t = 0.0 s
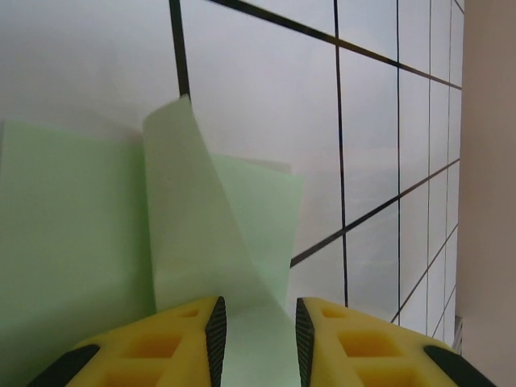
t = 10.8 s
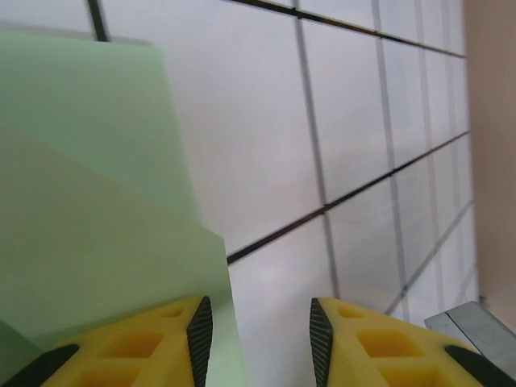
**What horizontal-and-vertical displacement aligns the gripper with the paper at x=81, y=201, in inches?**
1.8 in left; 1.4 in up

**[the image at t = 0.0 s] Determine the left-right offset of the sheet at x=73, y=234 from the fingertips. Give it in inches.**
1.7 in left

